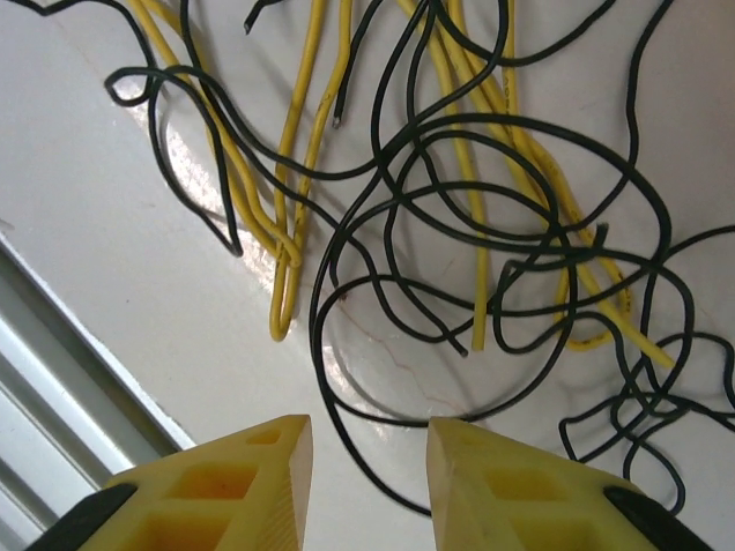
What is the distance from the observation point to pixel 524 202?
4.38 inches

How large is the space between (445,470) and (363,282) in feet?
0.190

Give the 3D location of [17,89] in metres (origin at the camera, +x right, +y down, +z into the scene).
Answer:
(-0.091, -0.048, 0.116)

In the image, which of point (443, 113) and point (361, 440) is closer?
point (443, 113)

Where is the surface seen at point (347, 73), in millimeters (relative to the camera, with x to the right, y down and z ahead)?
(-5, -48, 107)

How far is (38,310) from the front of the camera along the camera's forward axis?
13.5 cm

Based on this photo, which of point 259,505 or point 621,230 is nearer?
point 259,505

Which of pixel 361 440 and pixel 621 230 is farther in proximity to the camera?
pixel 361 440

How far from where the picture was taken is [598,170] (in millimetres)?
111

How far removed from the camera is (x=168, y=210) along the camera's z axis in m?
0.122

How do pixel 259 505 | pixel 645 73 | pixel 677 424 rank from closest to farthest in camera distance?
pixel 259 505
pixel 645 73
pixel 677 424

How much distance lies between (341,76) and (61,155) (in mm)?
78

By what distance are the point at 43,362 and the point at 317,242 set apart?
0.096m

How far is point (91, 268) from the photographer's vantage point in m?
0.128

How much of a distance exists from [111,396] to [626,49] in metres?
0.173

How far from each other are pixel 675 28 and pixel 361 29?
2.79 inches

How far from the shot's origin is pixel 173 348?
0.436 feet

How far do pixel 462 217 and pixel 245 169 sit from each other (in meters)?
0.056

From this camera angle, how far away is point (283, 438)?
0.257ft

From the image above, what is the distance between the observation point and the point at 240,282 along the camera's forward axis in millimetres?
126

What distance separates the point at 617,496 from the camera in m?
0.062

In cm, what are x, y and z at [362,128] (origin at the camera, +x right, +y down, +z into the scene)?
(-0.1, -3.6, 11.2)

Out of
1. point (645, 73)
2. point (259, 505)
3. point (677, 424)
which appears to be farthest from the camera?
point (677, 424)
